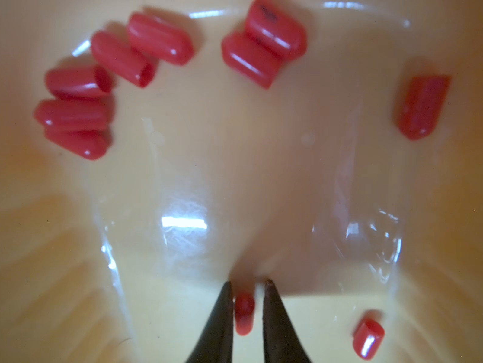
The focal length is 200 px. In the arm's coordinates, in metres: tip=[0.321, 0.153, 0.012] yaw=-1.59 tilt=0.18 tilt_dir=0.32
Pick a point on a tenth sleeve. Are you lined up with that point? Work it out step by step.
Tenth sleeve: pixel (244, 309)
Going straight down, the gripper lands at: (248, 290)
Error right in the picture ≈ -0.002 m
Error up in the picture ≈ -0.007 m
Picture right, in the arm's axes = (cos(yaw), sin(yaw)) = (cos(-1.59), sin(-1.59)) = (-0.019, -1.000)
Picture up, in the arm's axes = (-sin(yaw), cos(yaw)) = (1.000, -0.019)
Move = error right * picture right + error up * picture up = -0.002 * (-0.019, -1.000) + (-0.007) * (1.000, -0.019) = (-0.007, 0.002) m
New position = tip + move = (0.321, 0.153) + (-0.007, 0.002) = (0.314, 0.155) m
Length of the move = sqrt((-0.007)^2 + 0.002^2) = 0.007 m
Lined up (within 0.02 m)? 0.007 < 0.02, so yes
